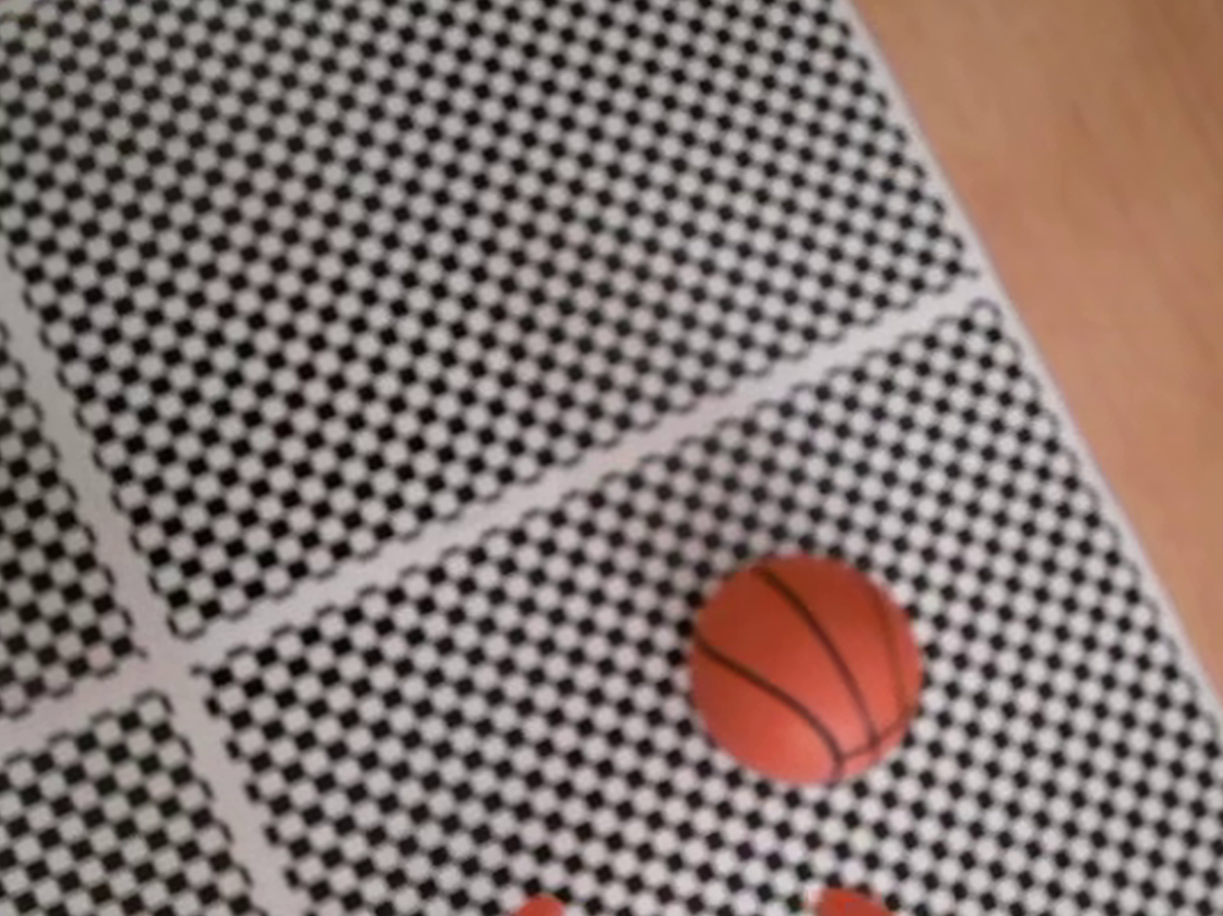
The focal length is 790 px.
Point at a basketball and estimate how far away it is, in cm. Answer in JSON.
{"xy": [802, 660], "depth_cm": 20.2}
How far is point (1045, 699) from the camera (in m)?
0.25
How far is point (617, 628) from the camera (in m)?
0.23
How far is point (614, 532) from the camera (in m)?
0.23
